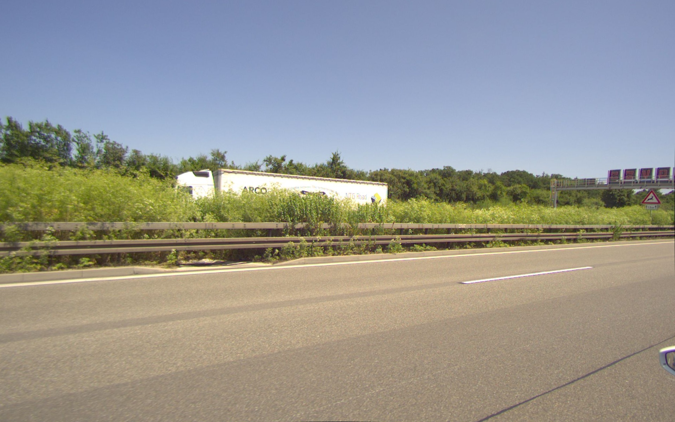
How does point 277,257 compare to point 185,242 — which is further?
point 277,257

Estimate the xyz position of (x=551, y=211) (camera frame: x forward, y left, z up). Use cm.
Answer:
(1902, -1159, 11)

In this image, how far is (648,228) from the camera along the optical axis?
25738mm

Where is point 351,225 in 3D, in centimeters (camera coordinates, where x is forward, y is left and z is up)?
(1189, -39, -38)

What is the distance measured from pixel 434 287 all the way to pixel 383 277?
1.37 metres

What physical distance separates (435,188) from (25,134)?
150ft

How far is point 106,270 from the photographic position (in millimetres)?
8002

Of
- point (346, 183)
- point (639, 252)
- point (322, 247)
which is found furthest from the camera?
point (346, 183)

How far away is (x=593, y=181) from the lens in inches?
2182

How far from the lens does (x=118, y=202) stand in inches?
347

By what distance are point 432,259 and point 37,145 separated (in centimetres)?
3255

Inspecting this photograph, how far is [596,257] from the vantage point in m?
12.7

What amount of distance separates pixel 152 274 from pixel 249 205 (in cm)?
327

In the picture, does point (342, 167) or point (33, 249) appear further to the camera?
point (342, 167)

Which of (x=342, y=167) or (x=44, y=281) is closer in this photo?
(x=44, y=281)

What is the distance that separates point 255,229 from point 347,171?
33232 mm

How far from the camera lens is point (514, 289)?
696cm

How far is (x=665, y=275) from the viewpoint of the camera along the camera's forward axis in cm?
889

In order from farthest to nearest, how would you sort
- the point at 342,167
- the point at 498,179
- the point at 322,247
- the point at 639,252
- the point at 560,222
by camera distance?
1. the point at 498,179
2. the point at 342,167
3. the point at 560,222
4. the point at 639,252
5. the point at 322,247

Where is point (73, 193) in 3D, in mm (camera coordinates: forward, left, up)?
(8458, 6510, 466)

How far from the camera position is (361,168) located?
1771 inches

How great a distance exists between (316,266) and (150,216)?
182 inches

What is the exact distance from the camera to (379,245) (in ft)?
42.4
